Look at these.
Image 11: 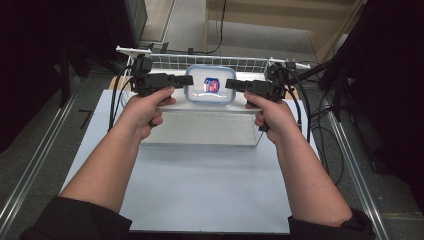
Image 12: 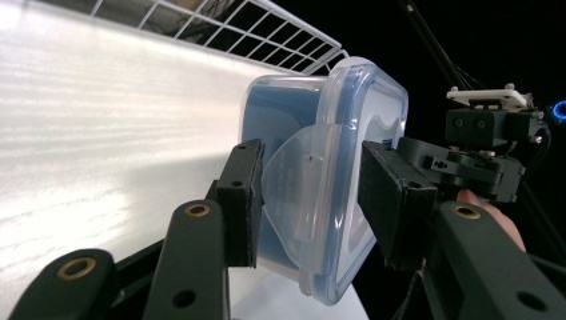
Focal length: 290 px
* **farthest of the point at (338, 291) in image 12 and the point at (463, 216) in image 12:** The point at (338, 291) in image 12.
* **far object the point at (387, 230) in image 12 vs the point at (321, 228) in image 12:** The point at (321, 228) in image 12.
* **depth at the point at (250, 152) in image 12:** 10.2 centimeters.
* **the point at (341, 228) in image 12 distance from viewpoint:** 10.7 centimeters.
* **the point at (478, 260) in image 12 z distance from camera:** 5.3 centimeters.
